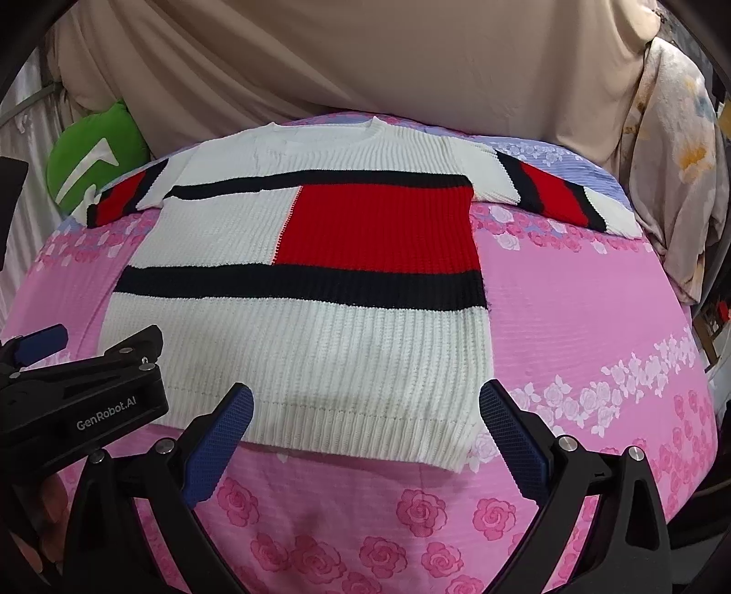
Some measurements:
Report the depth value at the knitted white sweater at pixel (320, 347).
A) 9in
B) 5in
A) 9in
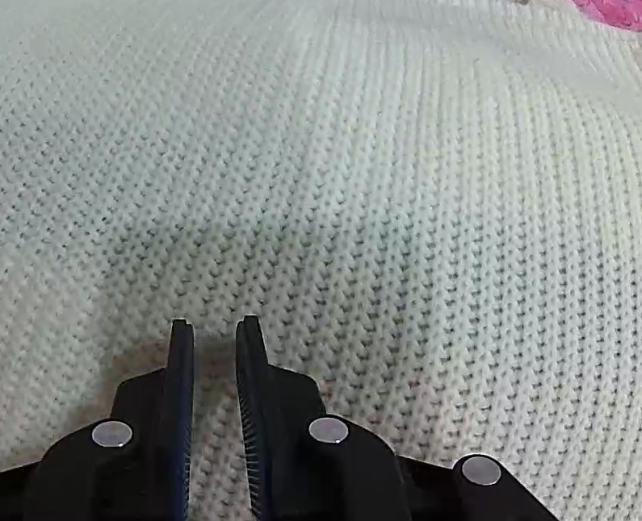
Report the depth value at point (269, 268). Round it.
5in.
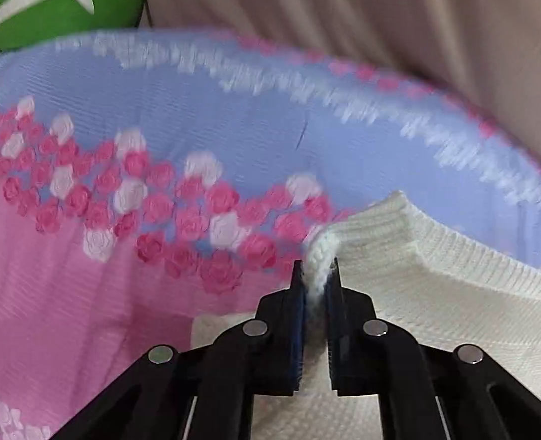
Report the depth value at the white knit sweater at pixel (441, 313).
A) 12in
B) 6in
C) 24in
B) 6in
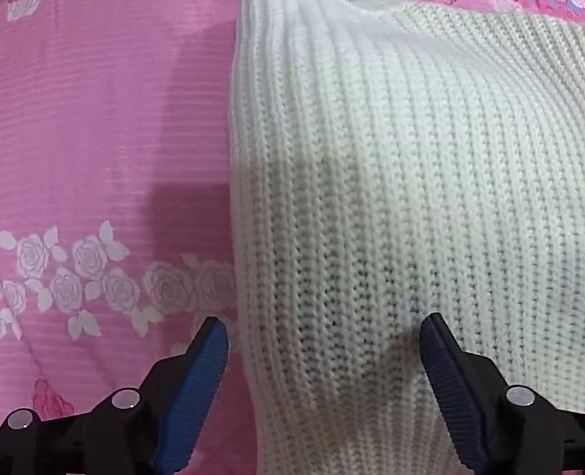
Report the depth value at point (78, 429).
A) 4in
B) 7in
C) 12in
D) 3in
D) 3in
